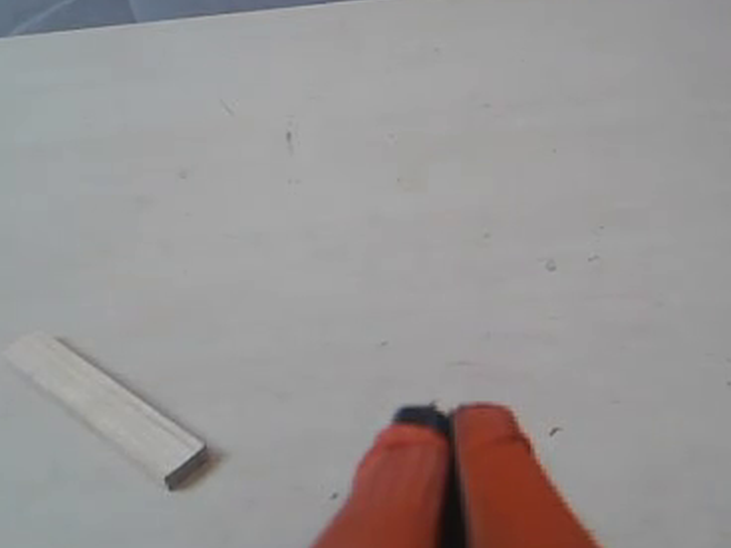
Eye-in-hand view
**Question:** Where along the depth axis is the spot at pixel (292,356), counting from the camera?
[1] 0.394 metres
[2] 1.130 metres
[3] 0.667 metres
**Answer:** [1]

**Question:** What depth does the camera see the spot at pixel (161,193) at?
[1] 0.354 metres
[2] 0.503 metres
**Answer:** [2]

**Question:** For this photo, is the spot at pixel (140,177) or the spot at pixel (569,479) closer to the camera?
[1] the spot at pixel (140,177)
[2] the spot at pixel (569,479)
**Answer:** [2]

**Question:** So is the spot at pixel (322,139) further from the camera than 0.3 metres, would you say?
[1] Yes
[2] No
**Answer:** [1]

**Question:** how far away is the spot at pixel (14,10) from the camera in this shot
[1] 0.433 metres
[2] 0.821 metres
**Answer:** [2]

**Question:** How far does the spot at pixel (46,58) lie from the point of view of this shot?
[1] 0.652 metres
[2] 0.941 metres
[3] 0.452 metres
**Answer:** [1]

